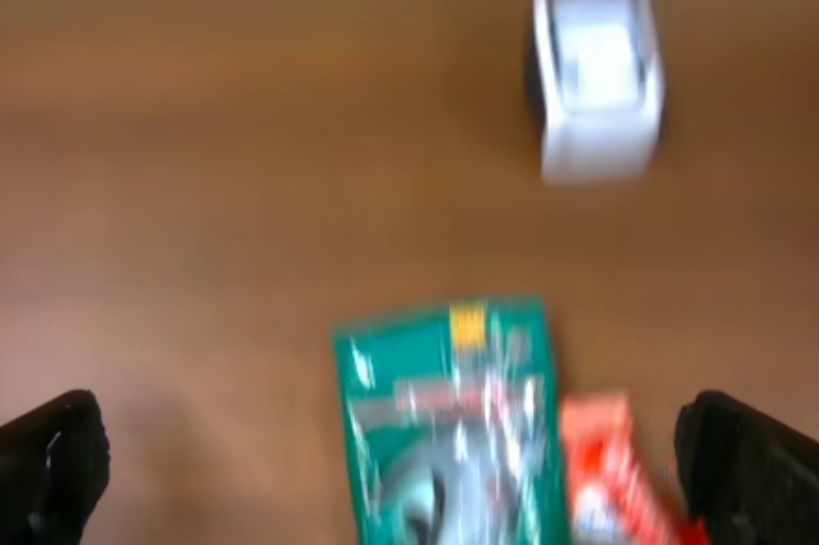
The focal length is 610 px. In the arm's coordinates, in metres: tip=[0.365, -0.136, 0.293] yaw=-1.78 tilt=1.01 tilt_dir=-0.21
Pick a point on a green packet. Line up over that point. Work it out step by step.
Green packet: at (444, 415)
Going straight down, the gripper lands at: (389, 540)
Offset right in the image ≈ 0.033 m
Offset up in the image ≈ 0.069 m
Image right, in the arm's axes = (cos(yaw), sin(yaw)) = (cos(-1.78), sin(-1.78)) = (-0.208, -0.978)
Image up, in the arm's axes = (-sin(yaw), cos(yaw)) = (0.978, -0.208)
Move = offset right × image right + offset up × image up = 0.033 × (-0.208, -0.978) + 0.069 × (0.978, -0.208) = (0.061, -0.047) m
Goal = tip + move = (0.365, -0.136) + (0.061, -0.047) = (0.426, -0.183) m
Length of the move = √(0.061² + (-0.047)²) = 0.077 m
Already lined up (within 0.02 m)? 0.077 ≥ 0.02, so no
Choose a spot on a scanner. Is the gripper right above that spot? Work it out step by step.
Scanner: at (596, 69)
Going straight down, the gripper lands at: (389, 540)
Offset right in the image ≈ 0.149 m
Offset up in the image ≈ 0.313 m
Image right, in the arm's axes = (cos(yaw), sin(yaw)) = (cos(-1.78), sin(-1.78)) = (-0.208, -0.978)
Image up, in the arm's axes = (-sin(yaw), cos(yaw)) = (0.978, -0.208)
Move = offset right × image right + offset up × image up = 0.149 × (-0.208, -0.978) + 0.313 × (0.978, -0.208) = (0.275, -0.211) m
Goal = tip + move = (0.365, -0.136) + (0.275, -0.211) = (0.640, -0.347) m
Length of the move = √(0.275² + (-0.211)²) = 0.347 m
Lined up (within 0.02 m)? 0.347 ≥ 0.02, so no
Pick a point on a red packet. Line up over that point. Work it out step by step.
Red packet: at (605, 471)
Going straight down, the gripper lands at: (389, 540)
Offset right in the image ≈ 0.127 m
Offset up in the image ≈ 0.036 m
Image right, in the arm's axes = (cos(yaw), sin(yaw)) = (cos(-1.78), sin(-1.78)) = (-0.208, -0.978)
Image up, in the arm's axes = (-sin(yaw), cos(yaw)) = (0.978, -0.208)
Move = offset right × image right + offset up × image up = 0.127 × (-0.208, -0.978) + 0.036 × (0.978, -0.208) = (0.009, -0.132) m
Goal = tip + move = (0.365, -0.136) + (0.009, -0.132) = (0.374, -0.268) m
Length of the move = √(0.009² + (-0.132)²) = 0.132 m
Already lined up (within 0.02 m)? 0.132 ≥ 0.02, so no
